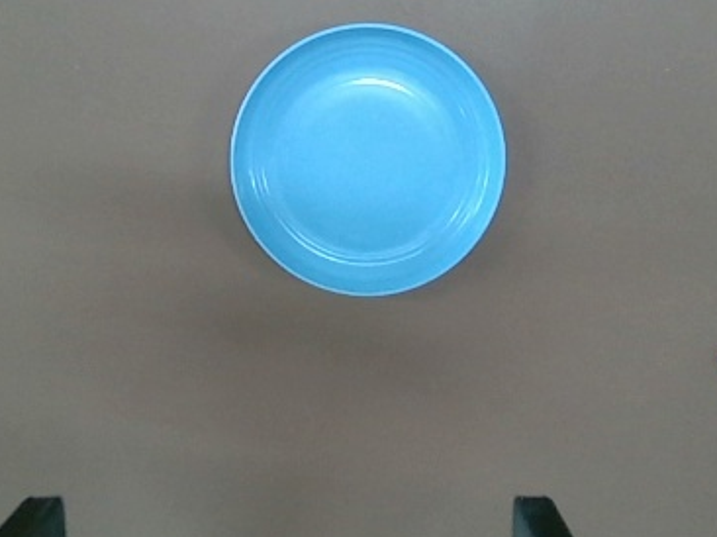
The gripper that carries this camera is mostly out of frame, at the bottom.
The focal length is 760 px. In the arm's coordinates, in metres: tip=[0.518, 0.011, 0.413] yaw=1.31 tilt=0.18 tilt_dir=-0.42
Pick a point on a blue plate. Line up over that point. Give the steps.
Blue plate: pixel (369, 153)
Where the gripper would land: (341, 161)
Error right in the picture ≈ 0.021 m
Error up in the picture ≈ 0.006 m
Picture right, in the arm's axes = (cos(yaw), sin(yaw)) = (cos(1.31), sin(1.31)) = (0.258, 0.966)
Picture up, in the arm's axes = (-sin(yaw), cos(yaw)) = (-0.966, 0.258)
Move = error right · picture right + error up · picture up = 0.021 · (0.258, 0.966) + 0.006 · (-0.966, 0.258) = (0.000, 0.022) m
Goal = tip + move = (0.518, 0.011) + (0.000, 0.022) = (0.518, 0.033) m
Length of the move = √(0.000² + 0.022²) = 0.022 m
Lined up to begin with (within 0.02 m)? 0.022 ≥ 0.02, so no
